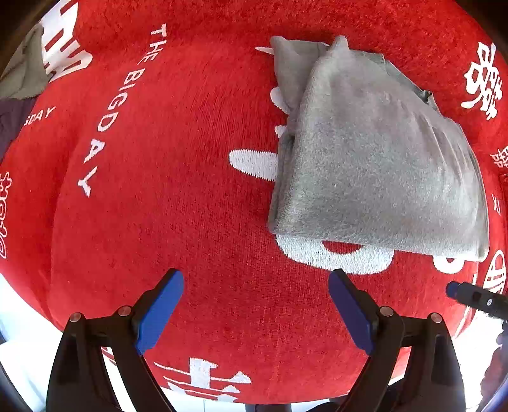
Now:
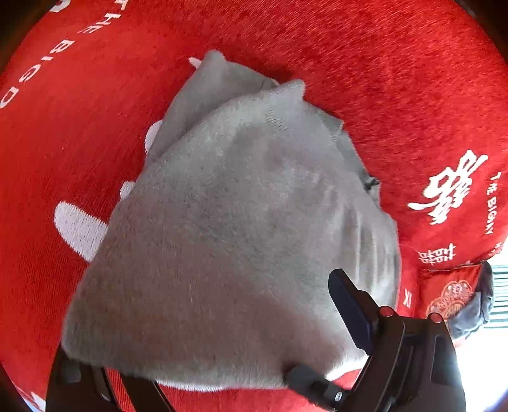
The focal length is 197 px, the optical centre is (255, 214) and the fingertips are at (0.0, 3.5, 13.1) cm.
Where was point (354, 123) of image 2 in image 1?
[391, 52]
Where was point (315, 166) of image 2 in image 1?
[383, 90]
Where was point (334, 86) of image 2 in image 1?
[364, 32]
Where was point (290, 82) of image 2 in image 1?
[336, 39]
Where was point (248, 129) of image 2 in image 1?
[333, 77]
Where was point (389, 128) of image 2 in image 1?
[415, 46]
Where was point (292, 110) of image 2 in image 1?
[349, 57]
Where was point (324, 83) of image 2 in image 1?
[356, 32]
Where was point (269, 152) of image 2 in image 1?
[352, 87]
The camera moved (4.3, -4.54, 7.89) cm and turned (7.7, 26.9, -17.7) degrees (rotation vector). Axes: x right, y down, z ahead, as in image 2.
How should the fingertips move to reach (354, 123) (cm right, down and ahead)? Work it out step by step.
Same point in image 1: (391, 52)
Lens distortion: too large to triangulate
Estimated depth ≈ 20.5 cm
Right of the camera ≈ 12.6 cm
Down from the camera ≈ -11.6 cm
From the fingertips = (right, down, depth) − fingertips = (12.6, -11.6, 20.5) − (0.0, 3.5, 13.1) = (12.6, -15.1, 7.4) cm
Between the fingers? no
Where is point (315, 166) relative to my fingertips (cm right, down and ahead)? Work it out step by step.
Same point in image 1: (383, 90)
Lens distortion: too large to triangulate
Estimated depth ≈ 18.8 cm
Right of the camera ≈ 6.1 cm
Down from the camera ≈ -4.9 cm
From the fingertips = (right, down, depth) − fingertips = (6.1, -4.9, 18.8) − (0.0, 3.5, 13.1) = (6.1, -8.4, 5.7) cm
Between the fingers? no
